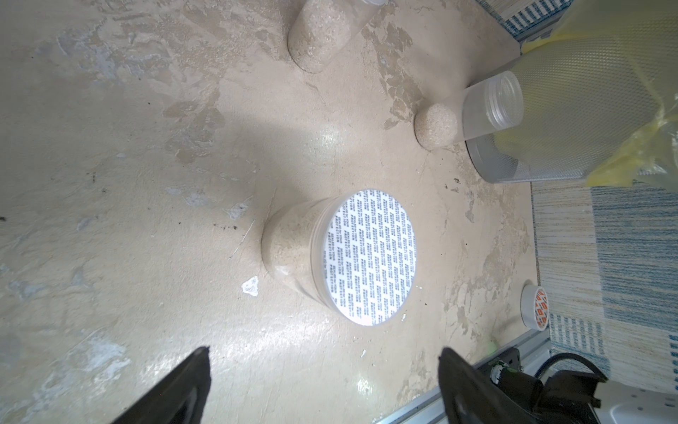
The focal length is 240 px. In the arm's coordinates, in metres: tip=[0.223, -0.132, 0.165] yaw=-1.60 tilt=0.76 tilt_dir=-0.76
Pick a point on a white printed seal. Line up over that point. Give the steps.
White printed seal: at (370, 257)
Going straight down, the gripper lands at: (242, 274)
Offset right in the image ≈ 0.051 m
Offset up in the image ≈ 0.023 m
Image right, in the arm's axes = (cos(yaw), sin(yaw)) = (cos(-1.60), sin(-1.60)) = (-0.029, -1.000)
Image up, in the arm's axes = (-sin(yaw), cos(yaw)) = (1.000, -0.029)
Move = offset right · image right + offset up · image up = 0.051 · (-0.029, -1.000) + 0.023 · (1.000, -0.029) = (0.022, -0.052) m
Goal = tip + move = (0.223, -0.132) + (0.022, -0.052) = (0.245, -0.184) m
Length of the move = √(0.022² + (-0.052)²) = 0.056 m
Lined up already (within 0.02 m)? 0.056 ≥ 0.02, so no
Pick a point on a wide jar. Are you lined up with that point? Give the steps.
Wide jar: at (290, 257)
Going straight down, the gripper lands at: (242, 274)
Offset right in the image ≈ 0.018 m
Offset up in the image ≈ 0.020 m
Image right, in the arm's axes = (cos(yaw), sin(yaw)) = (cos(-1.60), sin(-1.60)) = (-0.029, -1.000)
Image up, in the arm's axes = (-sin(yaw), cos(yaw)) = (1.000, -0.029)
Move = offset right · image right + offset up · image up = 0.018 · (-0.029, -1.000) + 0.020 · (1.000, -0.029) = (0.019, -0.019) m
Goal = tip + move = (0.223, -0.132) + (0.019, -0.019) = (0.242, -0.151) m
Length of the move = √(0.019² + (-0.019)²) = 0.027 m
Lined up (within 0.02 m)? 0.027 ≥ 0.02, so no
